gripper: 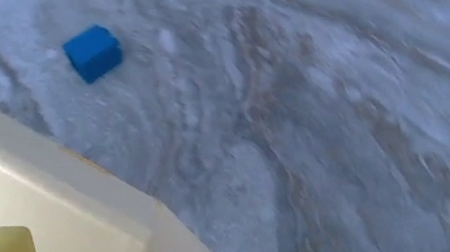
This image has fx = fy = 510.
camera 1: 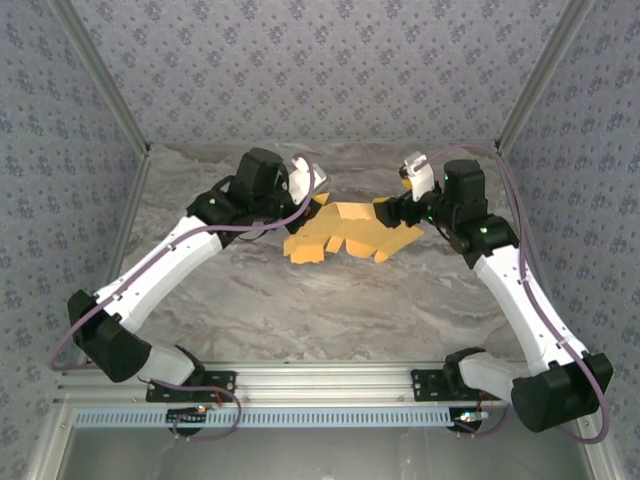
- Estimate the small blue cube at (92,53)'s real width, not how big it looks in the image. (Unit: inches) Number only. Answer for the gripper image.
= 1.9
